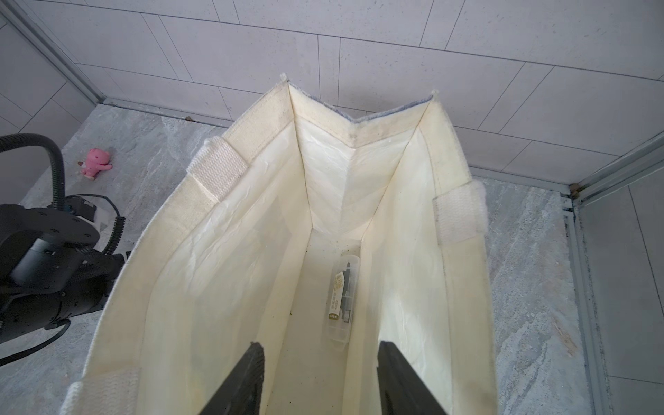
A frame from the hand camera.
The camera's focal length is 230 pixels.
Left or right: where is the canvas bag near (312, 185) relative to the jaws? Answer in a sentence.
It's left for the canvas bag near (312, 185).
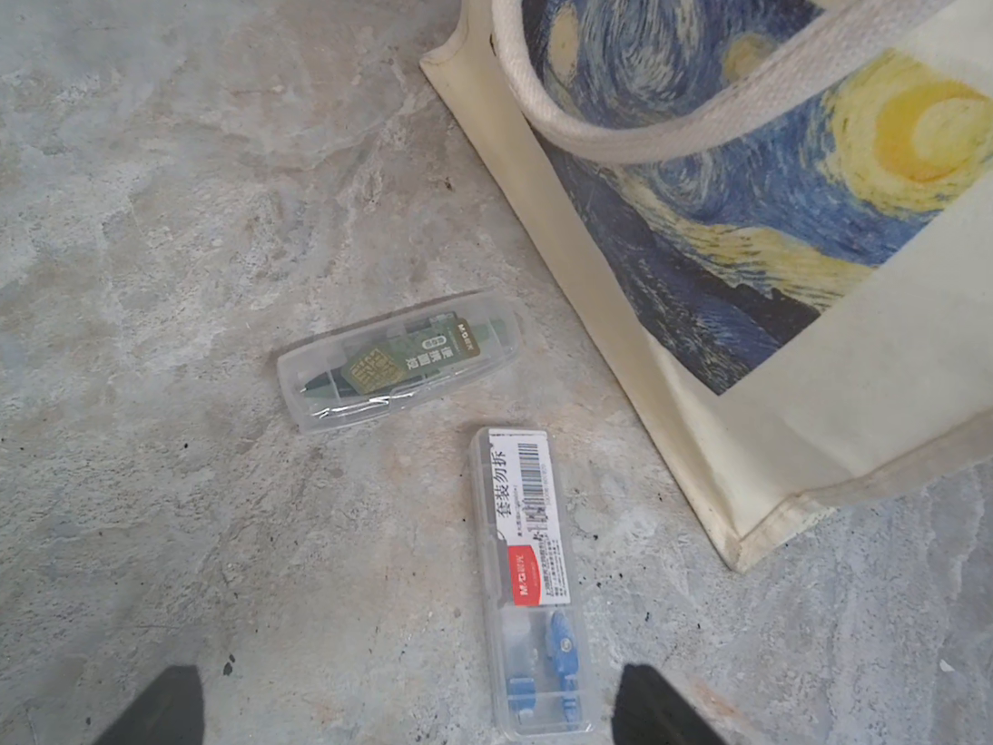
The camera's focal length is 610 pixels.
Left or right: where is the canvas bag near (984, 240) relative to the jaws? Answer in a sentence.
It's right for the canvas bag near (984, 240).
